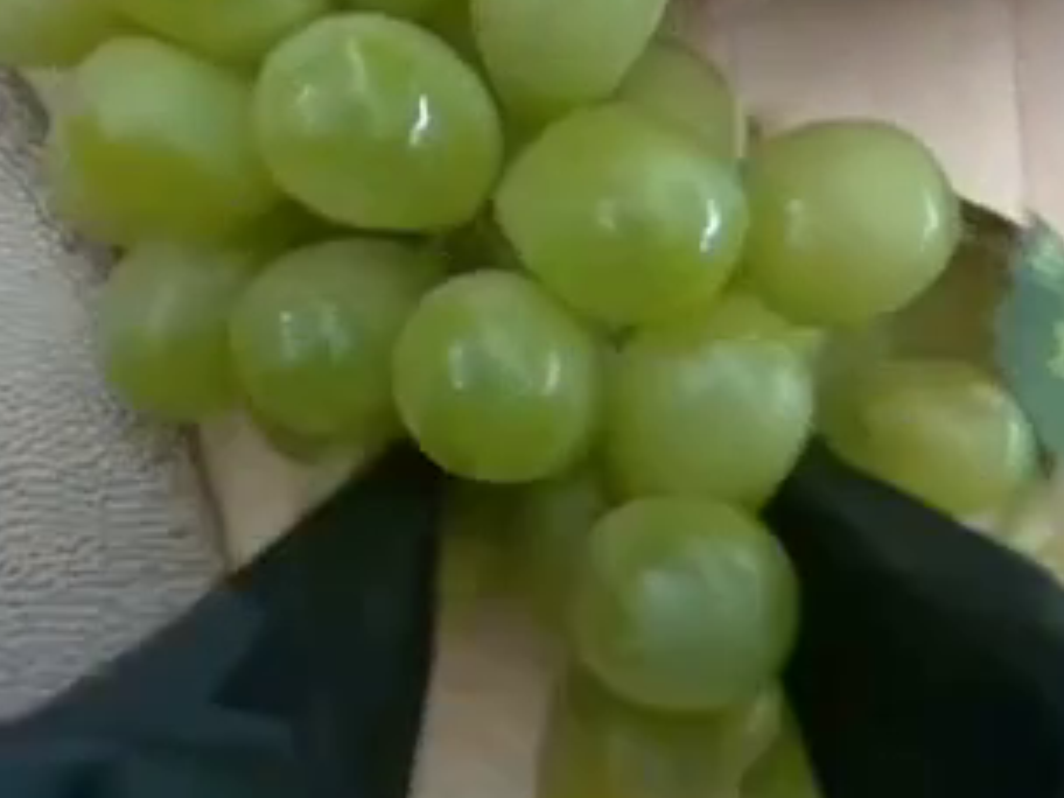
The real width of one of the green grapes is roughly two centimetres.
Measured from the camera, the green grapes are nine centimetres away.
